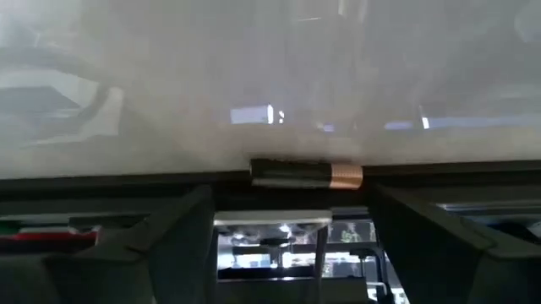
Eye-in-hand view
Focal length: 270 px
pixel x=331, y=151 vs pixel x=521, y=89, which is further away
Pixel x=331, y=151.
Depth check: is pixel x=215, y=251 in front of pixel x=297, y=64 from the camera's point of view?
No.
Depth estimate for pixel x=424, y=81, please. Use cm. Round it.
7 centimetres.
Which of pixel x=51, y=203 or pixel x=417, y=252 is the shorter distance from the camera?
Pixel x=417, y=252.
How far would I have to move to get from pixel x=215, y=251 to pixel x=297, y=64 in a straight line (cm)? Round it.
10 centimetres.
